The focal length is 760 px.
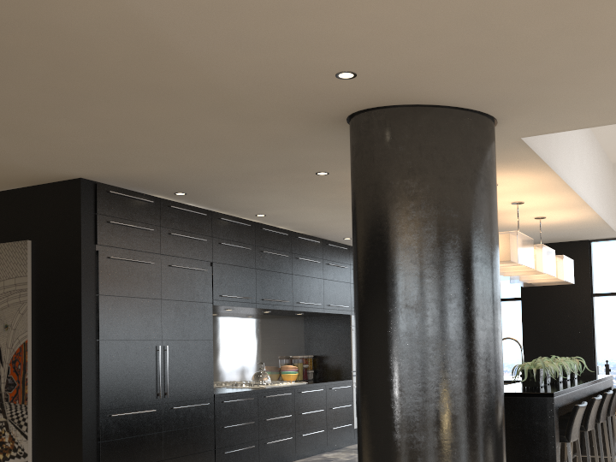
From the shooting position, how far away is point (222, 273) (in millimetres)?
7151

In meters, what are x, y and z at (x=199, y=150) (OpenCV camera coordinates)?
(-0.70, -0.52, 5.07)

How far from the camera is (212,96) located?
404 cm

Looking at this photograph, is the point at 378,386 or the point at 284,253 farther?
the point at 284,253

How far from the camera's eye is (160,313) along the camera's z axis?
6.34 m

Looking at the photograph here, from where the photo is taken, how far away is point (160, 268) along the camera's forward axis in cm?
640

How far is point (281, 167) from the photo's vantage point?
5.55 metres

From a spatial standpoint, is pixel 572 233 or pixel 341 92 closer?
pixel 341 92

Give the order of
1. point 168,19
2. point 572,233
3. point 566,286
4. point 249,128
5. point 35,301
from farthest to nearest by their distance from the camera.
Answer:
point 566,286
point 572,233
point 35,301
point 249,128
point 168,19

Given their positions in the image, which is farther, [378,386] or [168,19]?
[378,386]

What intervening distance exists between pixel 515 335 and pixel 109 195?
605 cm

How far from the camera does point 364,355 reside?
4.10m

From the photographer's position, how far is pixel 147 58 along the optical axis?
3537 millimetres

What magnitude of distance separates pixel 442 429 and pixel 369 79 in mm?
1854

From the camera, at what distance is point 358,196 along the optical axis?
426 centimetres

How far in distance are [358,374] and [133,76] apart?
1.93 metres

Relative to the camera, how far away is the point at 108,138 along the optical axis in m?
4.78

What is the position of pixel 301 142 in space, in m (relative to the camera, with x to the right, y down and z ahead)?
(-0.04, -0.56, 4.91)

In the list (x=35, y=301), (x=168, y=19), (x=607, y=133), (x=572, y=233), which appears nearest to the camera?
(x=168, y=19)

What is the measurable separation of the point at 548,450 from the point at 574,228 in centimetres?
406

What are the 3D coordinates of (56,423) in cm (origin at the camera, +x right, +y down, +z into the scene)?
(-187, 143, 562)

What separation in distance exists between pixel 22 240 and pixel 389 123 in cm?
324

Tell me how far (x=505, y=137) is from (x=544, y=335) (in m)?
5.46
